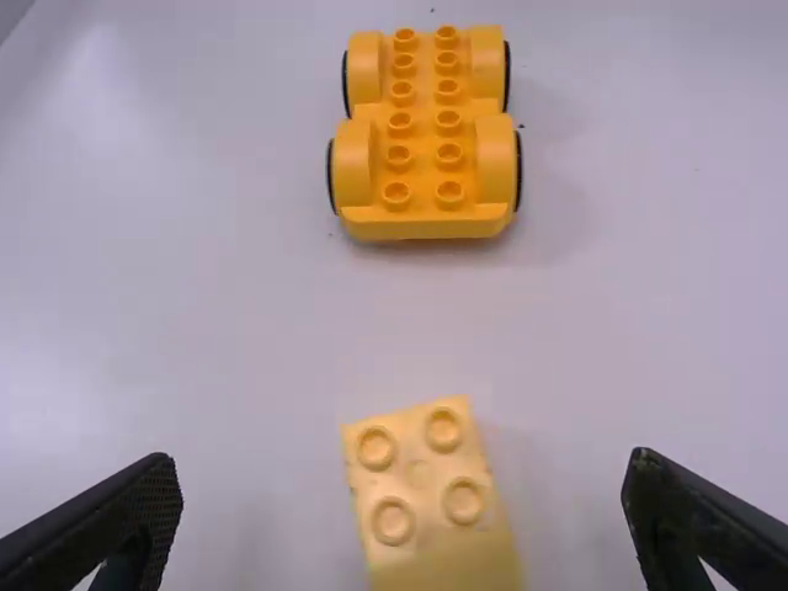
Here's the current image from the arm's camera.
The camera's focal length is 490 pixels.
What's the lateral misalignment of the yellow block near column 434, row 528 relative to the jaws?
0.8 centimetres right or so.

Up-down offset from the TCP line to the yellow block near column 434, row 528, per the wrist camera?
1.6 centimetres down in the tool frame.

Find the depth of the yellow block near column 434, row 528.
It's 10.3 centimetres away.

